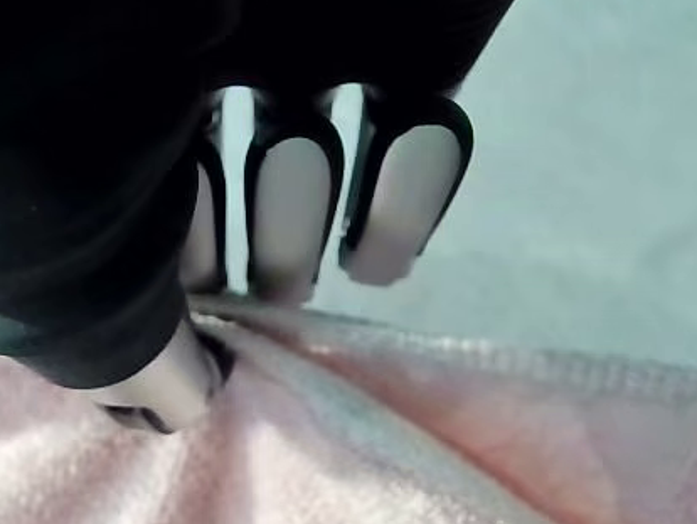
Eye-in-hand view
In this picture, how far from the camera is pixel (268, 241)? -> 109 mm
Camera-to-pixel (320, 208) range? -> 106 mm
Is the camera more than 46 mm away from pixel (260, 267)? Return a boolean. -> True
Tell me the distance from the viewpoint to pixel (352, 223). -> 114 mm
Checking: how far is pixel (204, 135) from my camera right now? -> 86 mm
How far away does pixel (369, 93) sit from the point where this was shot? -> 96 mm
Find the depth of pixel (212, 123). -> 91 mm
